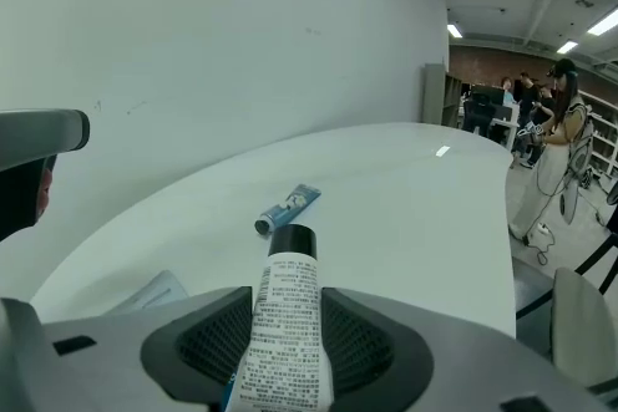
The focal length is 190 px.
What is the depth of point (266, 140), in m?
0.52
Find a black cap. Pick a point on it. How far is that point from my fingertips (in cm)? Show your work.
Where the fingertips would meet: pixel (276, 284), depth ≈ 10.7 cm
Black cap: pixel (293, 238), depth ≈ 11.5 cm
Forward = object depth − fingertip depth = 11.5 − 10.7 = 0.8 cm
Right of the fingertips ≈ 1.0 cm
Down from the fingertips ≈ -2.7 cm
Distance = √(forward² + right² + down²) = √(0.8² + 1.0² + (-2.7)²) = 3.0 cm
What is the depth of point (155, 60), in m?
0.29
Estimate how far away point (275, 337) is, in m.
0.08
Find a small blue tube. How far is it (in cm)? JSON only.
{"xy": [282, 214], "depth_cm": 21.9}
